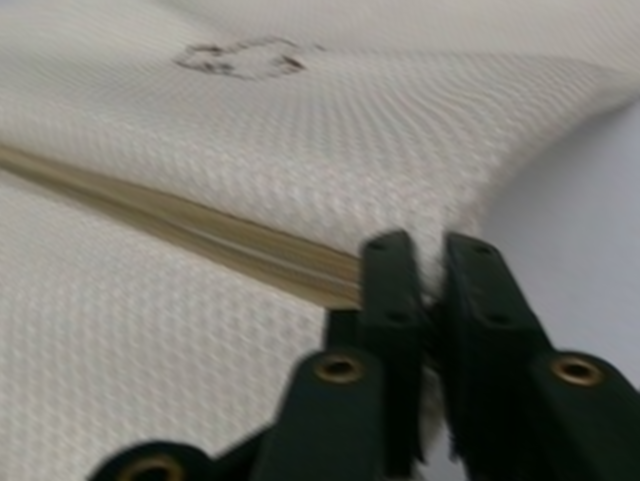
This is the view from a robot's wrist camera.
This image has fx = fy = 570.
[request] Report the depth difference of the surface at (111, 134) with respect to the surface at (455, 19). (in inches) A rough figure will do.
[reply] Something like -4 inches.
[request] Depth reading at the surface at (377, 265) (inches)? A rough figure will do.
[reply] Looks like 4 inches.
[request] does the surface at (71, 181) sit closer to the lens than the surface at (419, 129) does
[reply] No
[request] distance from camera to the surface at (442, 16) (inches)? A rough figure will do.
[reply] 11 inches from the camera.
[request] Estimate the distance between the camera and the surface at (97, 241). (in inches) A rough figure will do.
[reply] Around 6 inches.
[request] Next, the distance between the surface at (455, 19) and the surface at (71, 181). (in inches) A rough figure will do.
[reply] roughly 8 inches
